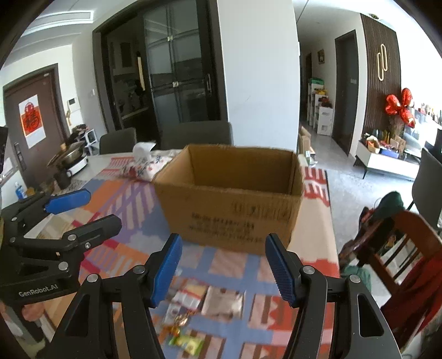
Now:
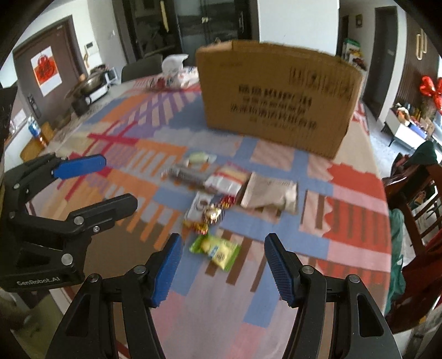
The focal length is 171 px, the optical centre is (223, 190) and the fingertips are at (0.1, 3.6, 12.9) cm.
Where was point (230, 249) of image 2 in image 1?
[196, 342]
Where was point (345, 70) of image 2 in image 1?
[283, 198]
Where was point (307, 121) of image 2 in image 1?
[253, 238]
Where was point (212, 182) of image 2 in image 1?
[178, 298]
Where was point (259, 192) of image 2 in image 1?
[213, 304]
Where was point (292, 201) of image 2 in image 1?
[238, 311]
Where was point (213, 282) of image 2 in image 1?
out of view
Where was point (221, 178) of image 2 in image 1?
[185, 295]
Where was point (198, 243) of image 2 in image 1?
[173, 340]
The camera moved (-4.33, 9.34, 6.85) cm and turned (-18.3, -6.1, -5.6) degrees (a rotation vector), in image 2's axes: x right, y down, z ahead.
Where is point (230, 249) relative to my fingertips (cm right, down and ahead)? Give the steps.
Match in image 1: (196, 342)
Lens distortion: too large to triangulate
Depth by eye ≈ 16.7 cm
Right of the camera ≈ 0.7 cm
Down from the camera ≈ 6.0 cm
From the fingertips = (right, down, depth) − fingertips = (0.7, 6.0, 16.7) − (0.1, 3.6, 12.9) = (0.6, 2.4, 3.8) cm
Would the fingertips close on that exact spot? no
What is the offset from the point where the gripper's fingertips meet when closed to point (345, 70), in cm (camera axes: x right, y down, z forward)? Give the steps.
Match in image 1: (283, 198)
Lens distortion: too large to triangulate
Depth by eye ≈ 11.9 cm
Right of the camera ≈ 14.0 cm
Down from the camera ≈ -13.8 cm
From the fingertips = (right, down, depth) − fingertips = (14.0, -13.8, 11.9) − (0.1, 3.6, 12.9) = (13.9, -17.4, -1.0) cm
Would the fingertips close on that exact spot? no
